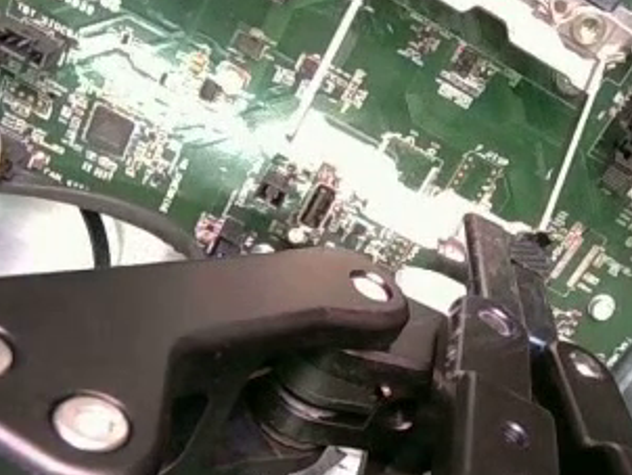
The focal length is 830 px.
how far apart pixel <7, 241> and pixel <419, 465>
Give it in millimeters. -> 201 mm
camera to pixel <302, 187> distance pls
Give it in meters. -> 0.234 m
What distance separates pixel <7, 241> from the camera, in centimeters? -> 26.8 cm
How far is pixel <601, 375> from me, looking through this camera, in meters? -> 0.126 m
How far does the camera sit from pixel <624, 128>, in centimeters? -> 21.4 cm
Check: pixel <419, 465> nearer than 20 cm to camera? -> yes
